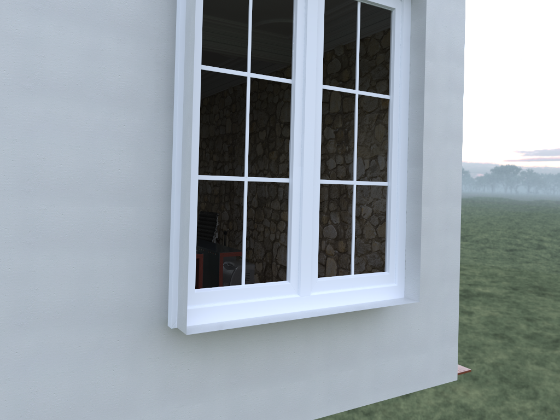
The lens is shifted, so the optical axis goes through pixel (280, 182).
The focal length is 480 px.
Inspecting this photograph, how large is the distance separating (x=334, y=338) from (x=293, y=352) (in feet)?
0.97

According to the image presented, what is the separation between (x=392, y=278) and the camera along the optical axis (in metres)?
3.05

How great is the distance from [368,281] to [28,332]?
1840mm

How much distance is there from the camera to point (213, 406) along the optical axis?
2.55 m

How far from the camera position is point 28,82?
6.87ft

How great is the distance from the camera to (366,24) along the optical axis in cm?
442

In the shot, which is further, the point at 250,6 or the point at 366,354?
the point at 366,354

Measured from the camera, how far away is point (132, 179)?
2.33 meters

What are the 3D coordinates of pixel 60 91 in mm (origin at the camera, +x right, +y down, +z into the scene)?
(-978, -410, 2162)

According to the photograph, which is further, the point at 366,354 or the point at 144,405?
the point at 366,354

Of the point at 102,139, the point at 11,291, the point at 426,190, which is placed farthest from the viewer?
the point at 426,190

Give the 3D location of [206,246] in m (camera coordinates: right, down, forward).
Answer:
(-0.76, 0.66, 5.03)

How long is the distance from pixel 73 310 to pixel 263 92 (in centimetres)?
436

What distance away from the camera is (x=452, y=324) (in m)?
3.52

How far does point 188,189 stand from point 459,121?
2238 millimetres

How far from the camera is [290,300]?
8.65ft

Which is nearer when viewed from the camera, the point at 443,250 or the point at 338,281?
the point at 338,281

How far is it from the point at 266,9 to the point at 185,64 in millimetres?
2407

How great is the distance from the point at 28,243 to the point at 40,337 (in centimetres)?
42

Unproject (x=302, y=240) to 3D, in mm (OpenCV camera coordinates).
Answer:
(125, 320, 2675)

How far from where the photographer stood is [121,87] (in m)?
2.30

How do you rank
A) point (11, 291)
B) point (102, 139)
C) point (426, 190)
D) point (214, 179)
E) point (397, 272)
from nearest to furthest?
1. point (11, 291)
2. point (102, 139)
3. point (214, 179)
4. point (397, 272)
5. point (426, 190)

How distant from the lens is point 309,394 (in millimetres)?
2872
